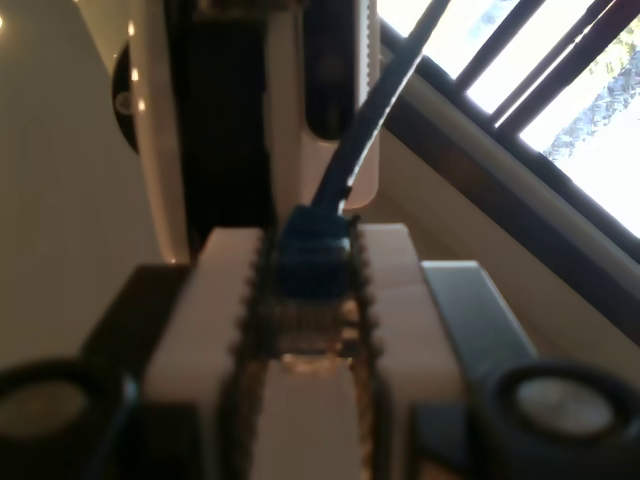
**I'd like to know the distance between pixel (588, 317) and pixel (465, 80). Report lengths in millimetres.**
About 1381 mm.

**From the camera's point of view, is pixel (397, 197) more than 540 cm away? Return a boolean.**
false

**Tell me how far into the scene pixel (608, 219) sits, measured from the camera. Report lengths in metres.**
It's 2.850 m away.

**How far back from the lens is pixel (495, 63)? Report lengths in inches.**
The camera is 124.8 in from pixel (495, 63).

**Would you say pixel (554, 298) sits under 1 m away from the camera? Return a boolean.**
false

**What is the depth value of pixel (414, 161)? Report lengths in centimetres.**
The camera is 300.8 cm from pixel (414, 161).

